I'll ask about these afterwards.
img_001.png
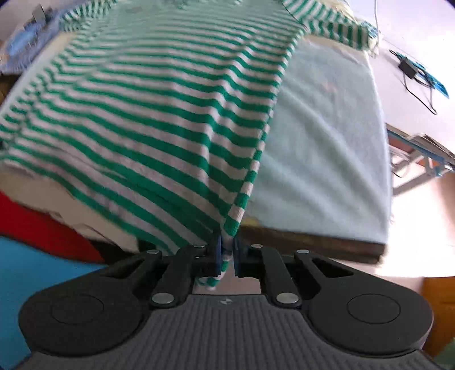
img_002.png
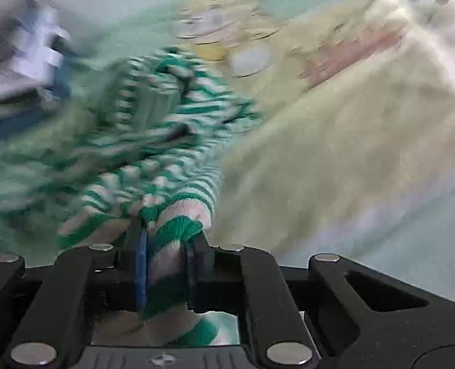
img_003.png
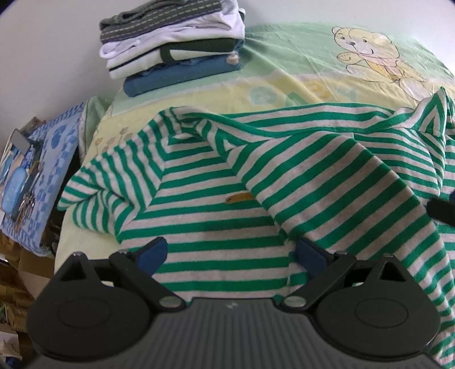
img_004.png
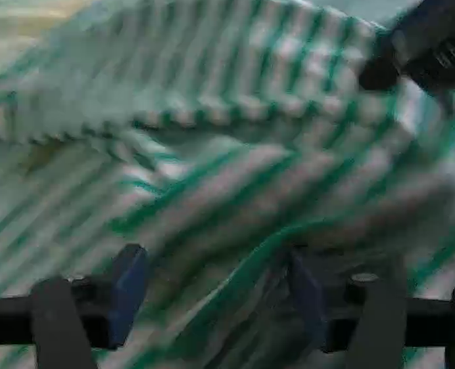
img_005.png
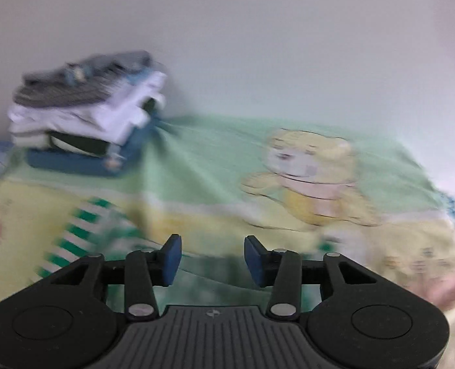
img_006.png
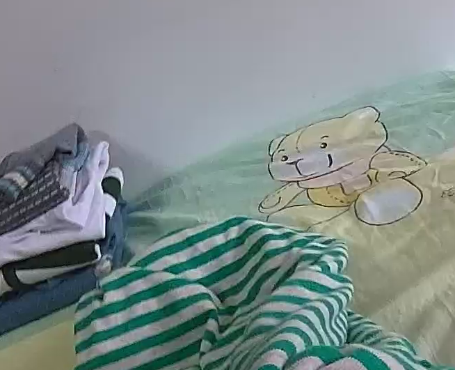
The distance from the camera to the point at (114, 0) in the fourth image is 35 cm.
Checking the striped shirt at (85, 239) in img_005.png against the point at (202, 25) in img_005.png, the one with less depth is the striped shirt at (85, 239) in img_005.png.
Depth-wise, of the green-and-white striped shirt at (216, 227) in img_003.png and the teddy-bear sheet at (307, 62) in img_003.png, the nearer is the green-and-white striped shirt.
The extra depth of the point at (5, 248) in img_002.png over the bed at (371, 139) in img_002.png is 8 cm.
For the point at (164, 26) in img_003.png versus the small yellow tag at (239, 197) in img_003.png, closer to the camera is the small yellow tag at (239, 197) in img_003.png.
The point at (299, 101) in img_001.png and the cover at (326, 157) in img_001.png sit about 7 cm from each other.
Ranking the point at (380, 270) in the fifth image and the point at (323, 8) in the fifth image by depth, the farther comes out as the point at (323, 8) in the fifth image.
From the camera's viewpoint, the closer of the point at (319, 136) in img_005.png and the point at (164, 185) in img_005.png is the point at (164, 185) in img_005.png.
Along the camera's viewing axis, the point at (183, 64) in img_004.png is 28 cm out.
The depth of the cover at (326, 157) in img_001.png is 19 cm.
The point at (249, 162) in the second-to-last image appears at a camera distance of 35 cm.
